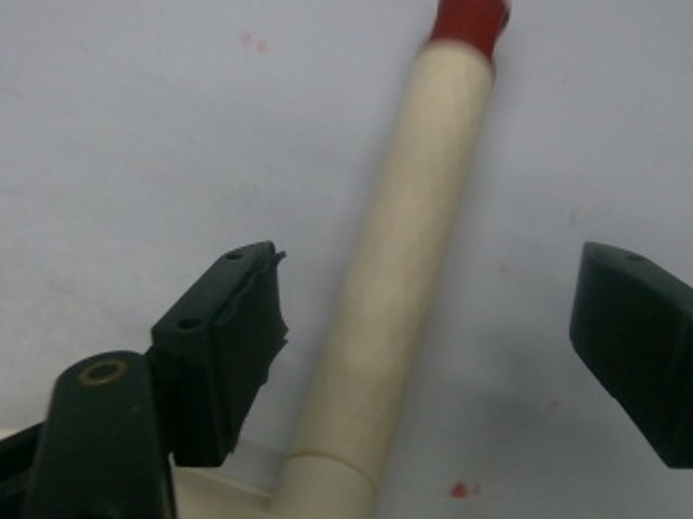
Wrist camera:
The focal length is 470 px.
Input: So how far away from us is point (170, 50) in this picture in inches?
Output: 6.0
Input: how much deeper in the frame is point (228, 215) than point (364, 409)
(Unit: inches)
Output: 1.2
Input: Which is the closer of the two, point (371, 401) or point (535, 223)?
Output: point (371, 401)
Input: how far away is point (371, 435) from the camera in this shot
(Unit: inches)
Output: 4.1
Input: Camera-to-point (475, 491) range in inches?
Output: 4.3
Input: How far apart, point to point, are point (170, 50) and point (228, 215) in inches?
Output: 2.4
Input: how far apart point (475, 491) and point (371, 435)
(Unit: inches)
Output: 1.2
